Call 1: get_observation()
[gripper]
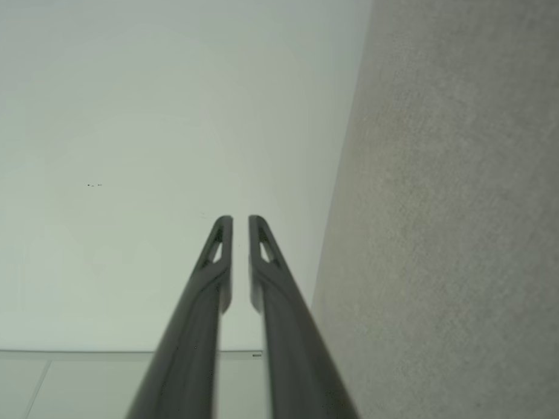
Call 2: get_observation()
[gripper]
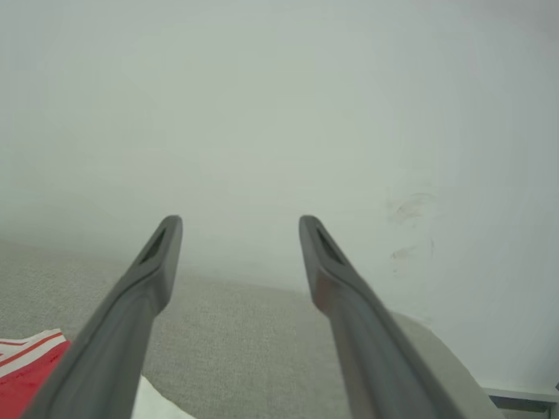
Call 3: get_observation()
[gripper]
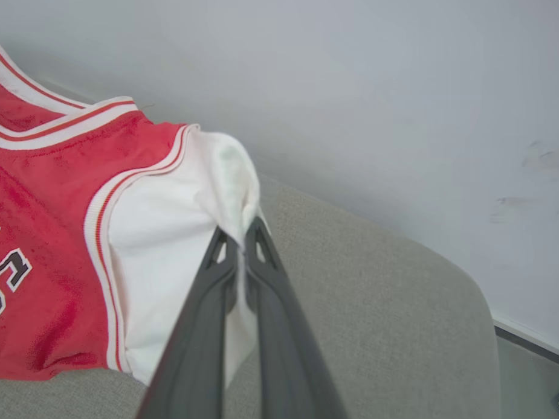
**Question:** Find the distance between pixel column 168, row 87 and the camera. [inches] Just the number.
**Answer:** 20.1

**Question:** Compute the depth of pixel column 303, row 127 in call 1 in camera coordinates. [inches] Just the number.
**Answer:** 23.6

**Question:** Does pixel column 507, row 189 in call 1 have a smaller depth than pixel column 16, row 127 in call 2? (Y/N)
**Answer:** Y

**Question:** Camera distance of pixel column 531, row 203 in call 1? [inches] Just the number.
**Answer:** 5.8

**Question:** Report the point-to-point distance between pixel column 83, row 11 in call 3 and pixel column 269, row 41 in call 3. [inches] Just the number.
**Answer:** 12.7

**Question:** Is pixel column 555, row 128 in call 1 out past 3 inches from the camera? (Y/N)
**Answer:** Y

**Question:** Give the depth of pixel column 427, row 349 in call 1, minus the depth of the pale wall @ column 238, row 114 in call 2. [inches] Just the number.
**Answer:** -11.3

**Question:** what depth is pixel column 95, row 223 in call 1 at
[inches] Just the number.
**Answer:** 24.0

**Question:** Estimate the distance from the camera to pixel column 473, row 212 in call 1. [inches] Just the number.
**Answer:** 7.0

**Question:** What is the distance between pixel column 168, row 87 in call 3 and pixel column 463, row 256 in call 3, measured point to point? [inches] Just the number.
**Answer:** 26.3

